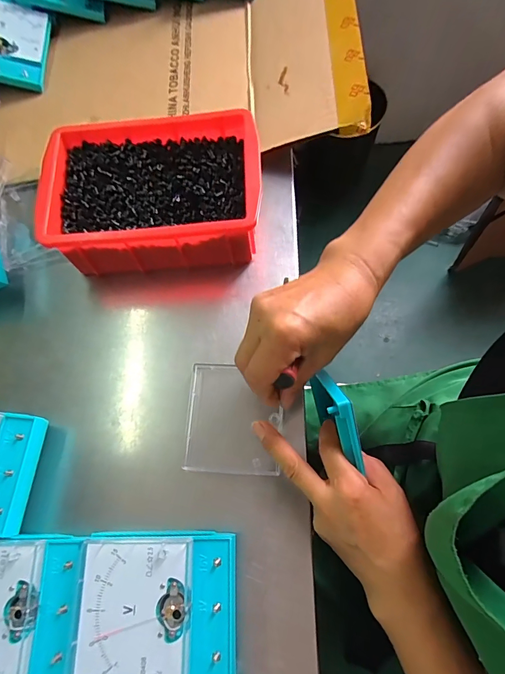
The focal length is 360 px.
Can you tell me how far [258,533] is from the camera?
27.5 centimetres

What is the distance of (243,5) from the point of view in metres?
0.535

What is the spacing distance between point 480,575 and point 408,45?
1.489m

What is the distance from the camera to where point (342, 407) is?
0.839 ft

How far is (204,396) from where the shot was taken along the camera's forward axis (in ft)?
1.076

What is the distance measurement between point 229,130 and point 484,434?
359 mm

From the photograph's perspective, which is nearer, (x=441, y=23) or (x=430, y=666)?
(x=430, y=666)

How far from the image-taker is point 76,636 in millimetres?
223

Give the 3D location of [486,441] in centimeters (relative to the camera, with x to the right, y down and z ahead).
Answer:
(14.5, 6.8, 20.9)

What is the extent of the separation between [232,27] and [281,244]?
30.5 cm

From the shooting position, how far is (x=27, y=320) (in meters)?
0.394

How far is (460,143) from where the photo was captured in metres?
0.288

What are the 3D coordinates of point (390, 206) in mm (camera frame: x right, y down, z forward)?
(103, -90, 286)

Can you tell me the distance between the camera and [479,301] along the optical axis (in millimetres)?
1159

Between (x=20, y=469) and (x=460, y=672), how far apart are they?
1.182 ft

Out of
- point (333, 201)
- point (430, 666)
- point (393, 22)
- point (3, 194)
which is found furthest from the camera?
point (333, 201)

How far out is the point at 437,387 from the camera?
0.422m

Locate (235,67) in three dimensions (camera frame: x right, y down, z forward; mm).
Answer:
(-17, -299, 486)

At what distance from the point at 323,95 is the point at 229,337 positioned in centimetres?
27.7

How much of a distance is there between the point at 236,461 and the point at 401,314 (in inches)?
39.88

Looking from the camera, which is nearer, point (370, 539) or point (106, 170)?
point (370, 539)

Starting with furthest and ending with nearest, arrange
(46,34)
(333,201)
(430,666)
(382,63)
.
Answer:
(333,201) → (382,63) → (46,34) → (430,666)
